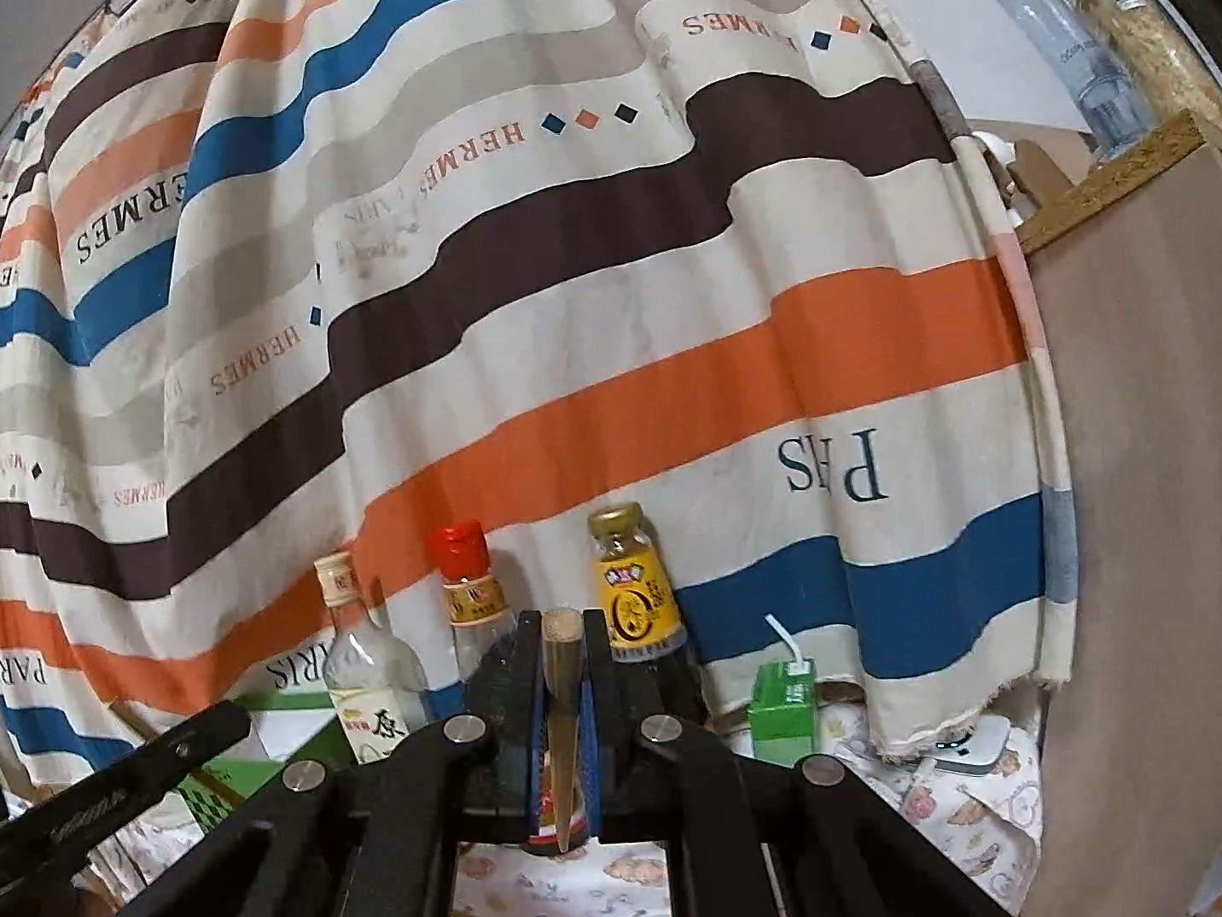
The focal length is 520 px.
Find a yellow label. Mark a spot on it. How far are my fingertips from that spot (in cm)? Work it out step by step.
Where the fingertips would meet: pixel (564, 633), depth ≈ 12.9 cm
Yellow label: pixel (643, 616), depth ≈ 29.0 cm
Forward = object depth − fingertip depth = 29.0 − 12.9 = 16.1 cm
Right of the fingertips ≈ 4.6 cm
Down from the fingertips ≈ 3.6 cm
Straight-line distance = √(forward² + right² + down²) = √(16.1² + 4.6² + 3.6²) = 17.1 cm
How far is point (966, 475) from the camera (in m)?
0.22
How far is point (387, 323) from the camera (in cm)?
34.6
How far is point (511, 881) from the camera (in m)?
0.30
